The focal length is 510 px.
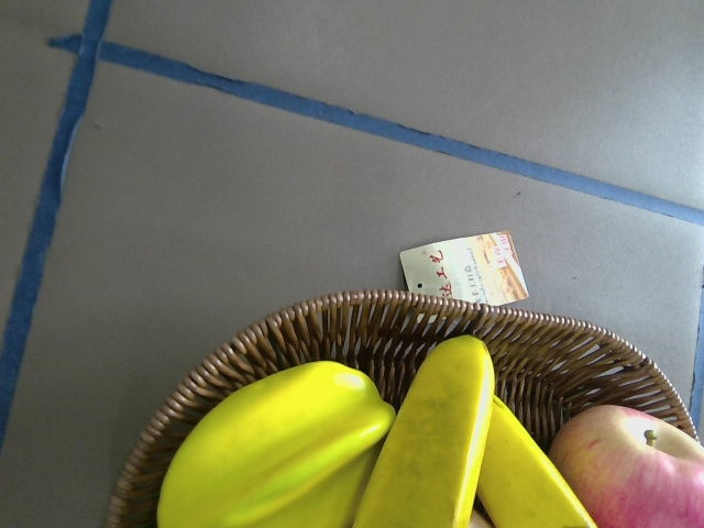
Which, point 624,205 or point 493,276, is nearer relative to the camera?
point 493,276

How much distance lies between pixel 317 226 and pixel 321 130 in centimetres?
5.2

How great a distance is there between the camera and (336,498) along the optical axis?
0.199 metres

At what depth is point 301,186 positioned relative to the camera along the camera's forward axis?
27.0 cm

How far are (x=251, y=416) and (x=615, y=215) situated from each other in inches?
10.29

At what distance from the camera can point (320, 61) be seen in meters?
0.277

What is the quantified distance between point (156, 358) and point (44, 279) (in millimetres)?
62

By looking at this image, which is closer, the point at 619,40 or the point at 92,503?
the point at 92,503

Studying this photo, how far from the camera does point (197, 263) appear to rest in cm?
25.3

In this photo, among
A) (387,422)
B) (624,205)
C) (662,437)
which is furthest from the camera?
(624,205)

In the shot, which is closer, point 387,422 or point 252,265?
point 387,422

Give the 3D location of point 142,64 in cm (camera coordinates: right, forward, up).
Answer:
(-10.4, 25.1, 9.8)

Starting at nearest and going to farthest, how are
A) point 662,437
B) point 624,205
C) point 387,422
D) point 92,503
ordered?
point 387,422 → point 92,503 → point 662,437 → point 624,205

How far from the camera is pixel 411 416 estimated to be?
0.696 feet

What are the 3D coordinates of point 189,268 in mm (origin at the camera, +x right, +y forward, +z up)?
(-81, 252, -3)

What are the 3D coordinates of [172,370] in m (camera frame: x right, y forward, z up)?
(-0.088, 0.247, -0.053)

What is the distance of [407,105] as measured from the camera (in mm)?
290

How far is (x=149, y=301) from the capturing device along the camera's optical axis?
246 millimetres

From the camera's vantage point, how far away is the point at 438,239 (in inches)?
11.46

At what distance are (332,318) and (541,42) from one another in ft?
0.736

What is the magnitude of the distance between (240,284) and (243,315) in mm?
16

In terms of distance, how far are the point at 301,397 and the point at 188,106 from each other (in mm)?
155

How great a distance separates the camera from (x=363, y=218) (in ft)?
0.915
